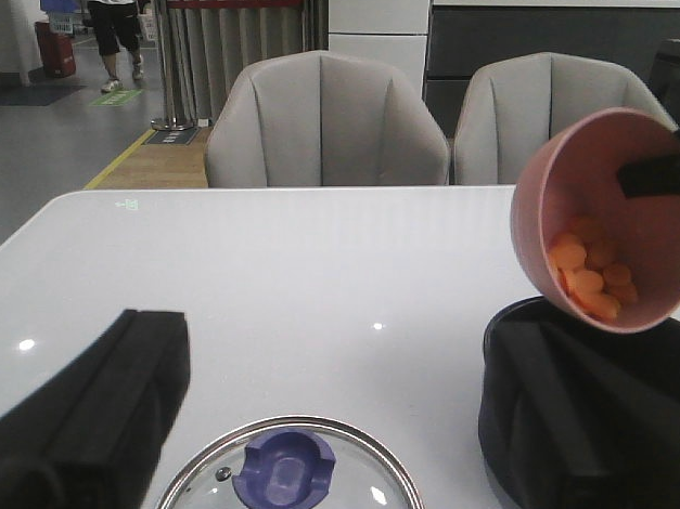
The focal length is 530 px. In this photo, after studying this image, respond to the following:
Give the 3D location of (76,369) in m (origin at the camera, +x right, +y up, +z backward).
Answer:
(-0.042, -0.019, -0.088)

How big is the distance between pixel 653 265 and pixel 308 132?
2.928 feet

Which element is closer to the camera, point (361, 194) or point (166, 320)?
point (166, 320)

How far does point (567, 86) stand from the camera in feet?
3.80

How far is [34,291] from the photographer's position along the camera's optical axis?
0.59 metres

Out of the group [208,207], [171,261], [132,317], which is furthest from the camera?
[208,207]

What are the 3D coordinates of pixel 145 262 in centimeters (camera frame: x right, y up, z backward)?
(-23.5, -1.0, -64.8)

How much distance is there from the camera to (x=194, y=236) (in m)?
0.71

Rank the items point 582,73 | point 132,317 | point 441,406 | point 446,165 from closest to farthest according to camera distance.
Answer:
1. point 132,317
2. point 441,406
3. point 446,165
4. point 582,73

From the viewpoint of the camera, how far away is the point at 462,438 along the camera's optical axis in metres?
0.41

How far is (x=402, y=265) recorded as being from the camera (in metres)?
0.65

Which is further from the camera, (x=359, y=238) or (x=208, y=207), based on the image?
(x=208, y=207)

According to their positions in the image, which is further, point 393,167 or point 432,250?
point 393,167

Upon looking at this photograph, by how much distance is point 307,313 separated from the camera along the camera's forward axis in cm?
55.9

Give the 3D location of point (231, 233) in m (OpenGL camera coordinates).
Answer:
(-0.147, 0.029, -0.720)

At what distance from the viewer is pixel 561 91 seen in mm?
1163

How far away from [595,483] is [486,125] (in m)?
1.12

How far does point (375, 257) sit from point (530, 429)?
0.59 meters

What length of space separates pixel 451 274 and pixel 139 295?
0.35 meters

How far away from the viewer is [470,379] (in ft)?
1.54

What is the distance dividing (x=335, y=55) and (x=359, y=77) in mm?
81

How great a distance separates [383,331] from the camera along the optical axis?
1.743ft

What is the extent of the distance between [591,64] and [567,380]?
127.4 centimetres
